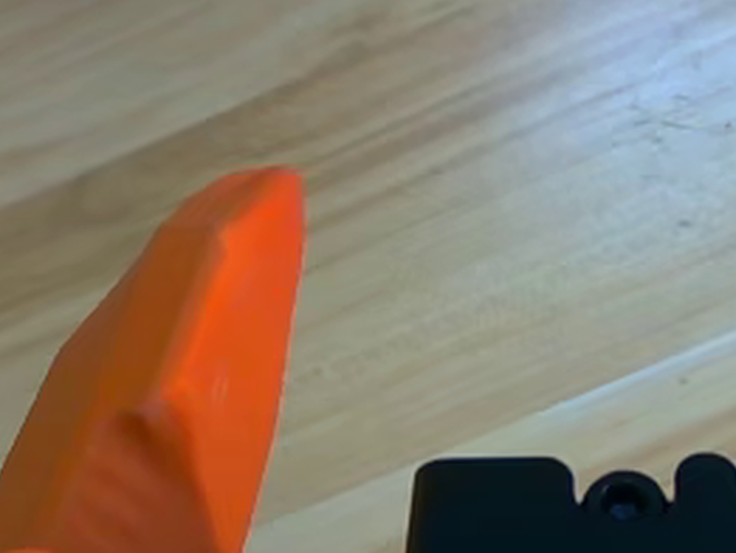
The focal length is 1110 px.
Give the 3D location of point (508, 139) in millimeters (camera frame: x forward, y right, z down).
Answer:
(357, 46, -44)

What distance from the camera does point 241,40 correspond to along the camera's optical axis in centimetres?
35.3

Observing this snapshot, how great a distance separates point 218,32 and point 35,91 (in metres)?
0.060

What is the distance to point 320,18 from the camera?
1.140 ft

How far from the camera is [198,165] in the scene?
0.369 m

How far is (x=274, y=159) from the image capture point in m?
0.366

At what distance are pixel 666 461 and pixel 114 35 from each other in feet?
0.774

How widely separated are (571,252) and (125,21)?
160 mm

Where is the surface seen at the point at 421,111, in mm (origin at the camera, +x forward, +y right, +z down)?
(356, 17, -53)

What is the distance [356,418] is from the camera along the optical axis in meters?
0.398

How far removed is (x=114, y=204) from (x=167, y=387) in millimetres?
284

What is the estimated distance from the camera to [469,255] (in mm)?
372

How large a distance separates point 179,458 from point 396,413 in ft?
0.967

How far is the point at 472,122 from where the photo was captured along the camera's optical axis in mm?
356

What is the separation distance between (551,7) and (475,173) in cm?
6.0

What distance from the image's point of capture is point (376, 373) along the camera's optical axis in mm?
391

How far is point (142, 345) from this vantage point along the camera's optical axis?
106 mm

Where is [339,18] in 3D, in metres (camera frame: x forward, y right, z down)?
(0.347, -0.009, -0.081)
